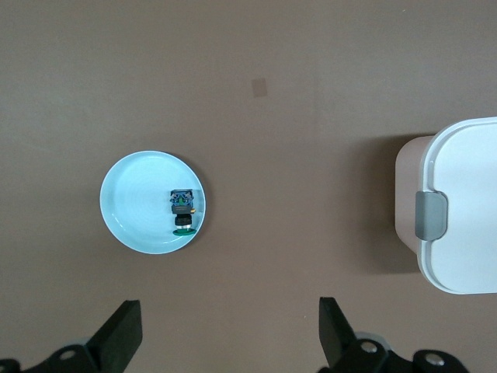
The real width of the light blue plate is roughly 18.3 centimetres.
